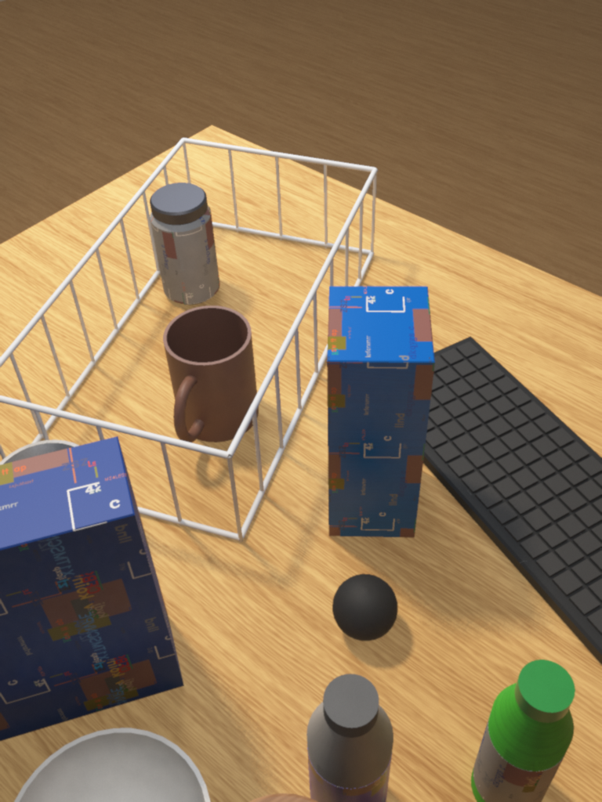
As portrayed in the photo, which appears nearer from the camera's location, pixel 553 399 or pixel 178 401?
pixel 178 401

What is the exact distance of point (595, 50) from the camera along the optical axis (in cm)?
314.5

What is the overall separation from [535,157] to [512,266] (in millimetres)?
1877

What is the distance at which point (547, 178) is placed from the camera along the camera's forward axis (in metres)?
2.573

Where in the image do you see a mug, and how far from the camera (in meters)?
[212,382], 0.729 meters

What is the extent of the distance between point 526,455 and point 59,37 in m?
3.211

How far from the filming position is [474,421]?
77.1 centimetres

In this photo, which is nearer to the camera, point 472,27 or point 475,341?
point 475,341

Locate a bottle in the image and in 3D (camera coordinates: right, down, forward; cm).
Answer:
(525,735), at (12.4, 18.5, 47.3)

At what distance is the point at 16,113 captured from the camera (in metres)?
2.947

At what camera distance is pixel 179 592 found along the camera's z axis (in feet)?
2.226

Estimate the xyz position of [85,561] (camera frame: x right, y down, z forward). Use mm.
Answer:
(-122, 91, 486)

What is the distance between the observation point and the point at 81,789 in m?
0.564

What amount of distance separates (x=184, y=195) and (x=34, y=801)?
55.6 centimetres

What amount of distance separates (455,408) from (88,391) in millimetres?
352

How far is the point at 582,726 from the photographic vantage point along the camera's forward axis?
596mm

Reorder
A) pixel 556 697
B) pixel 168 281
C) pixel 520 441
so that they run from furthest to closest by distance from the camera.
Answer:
pixel 168 281 > pixel 520 441 > pixel 556 697

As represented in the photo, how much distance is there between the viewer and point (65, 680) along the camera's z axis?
570 millimetres

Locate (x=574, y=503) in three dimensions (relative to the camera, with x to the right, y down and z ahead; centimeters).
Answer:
(22.5, 8.4, 70.6)
